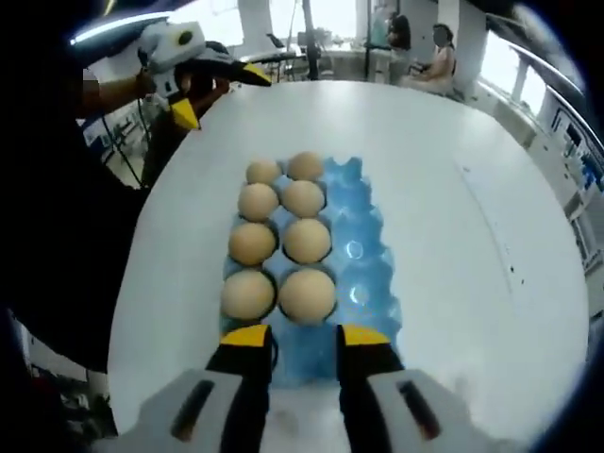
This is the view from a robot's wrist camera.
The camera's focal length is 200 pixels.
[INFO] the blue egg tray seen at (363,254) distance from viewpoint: 7 in.
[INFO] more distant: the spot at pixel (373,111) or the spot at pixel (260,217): The spot at pixel (373,111).
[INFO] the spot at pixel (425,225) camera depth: 8 in.
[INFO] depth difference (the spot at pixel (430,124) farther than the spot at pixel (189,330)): 8 in.
